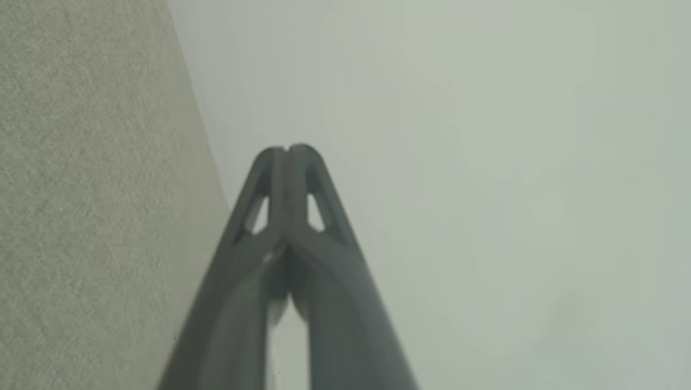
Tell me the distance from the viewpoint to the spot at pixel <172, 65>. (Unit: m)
0.375 m

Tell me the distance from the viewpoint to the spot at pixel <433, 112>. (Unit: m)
0.692 m

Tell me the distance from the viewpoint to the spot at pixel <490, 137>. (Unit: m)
0.716 m

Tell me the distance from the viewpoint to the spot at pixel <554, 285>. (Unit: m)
0.900 m

